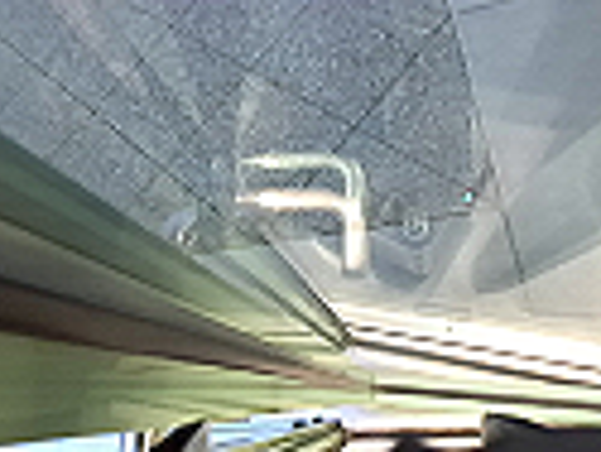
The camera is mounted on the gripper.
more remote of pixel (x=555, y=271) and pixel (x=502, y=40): pixel (x=502, y=40)
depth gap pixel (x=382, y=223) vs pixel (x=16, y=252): 95.4 cm
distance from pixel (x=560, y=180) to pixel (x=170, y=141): 103.5 cm
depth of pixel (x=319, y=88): 125.3 cm
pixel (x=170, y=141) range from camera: 128.2 cm
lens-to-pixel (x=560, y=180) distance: 103.0 cm
